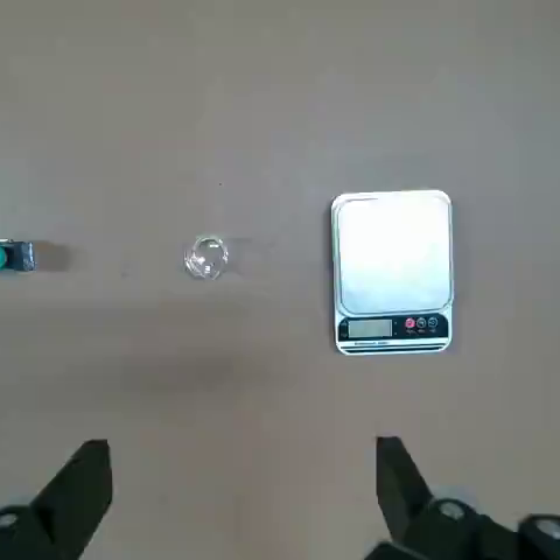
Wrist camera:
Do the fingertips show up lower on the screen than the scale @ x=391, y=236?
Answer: Yes
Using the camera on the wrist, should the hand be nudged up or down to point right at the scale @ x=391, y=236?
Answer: Up
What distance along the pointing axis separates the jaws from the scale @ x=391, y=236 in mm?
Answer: Roughly 397 mm
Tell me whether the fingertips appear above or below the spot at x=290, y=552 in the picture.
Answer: Above
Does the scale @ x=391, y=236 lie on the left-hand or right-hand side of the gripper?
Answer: Right
